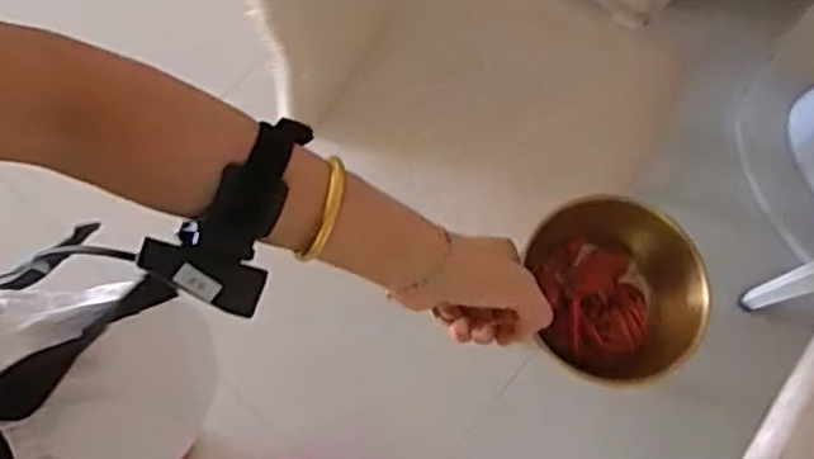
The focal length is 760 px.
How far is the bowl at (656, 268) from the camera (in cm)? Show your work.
Edges: (616, 196), (617, 386)
Real size ≈ 13.8 cm
Apparent size = √((617 − 616)² + (386 − 196)²) = 190 px
Distance = focal length × real size ÷ apparent size = 760 × 13.8 ÷ 190 = 55.2 cm
